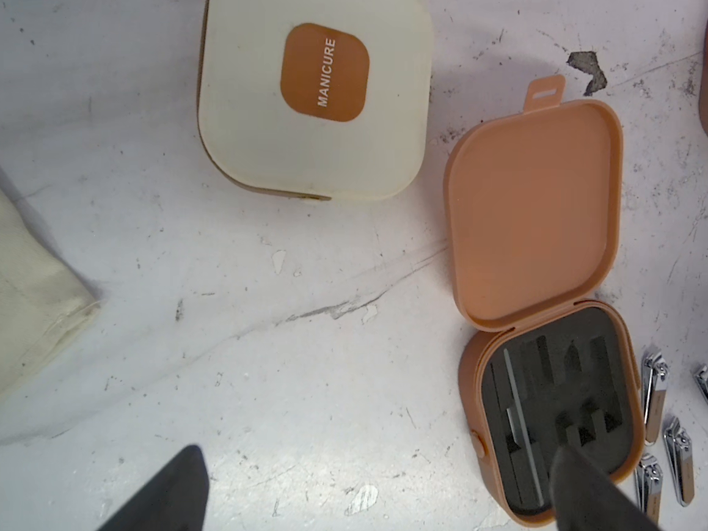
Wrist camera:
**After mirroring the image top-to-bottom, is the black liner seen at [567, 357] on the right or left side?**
Right

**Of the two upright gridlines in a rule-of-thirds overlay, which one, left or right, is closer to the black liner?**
Right

